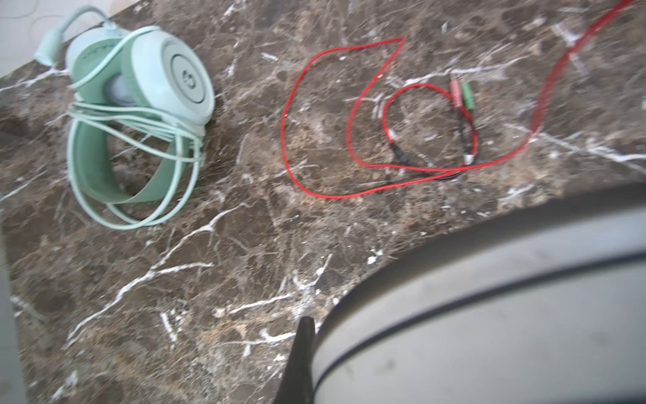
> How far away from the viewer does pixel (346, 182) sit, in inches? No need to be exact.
11 in.
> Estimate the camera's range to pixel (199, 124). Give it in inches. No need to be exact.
11 in.
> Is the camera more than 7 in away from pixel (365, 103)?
Yes.
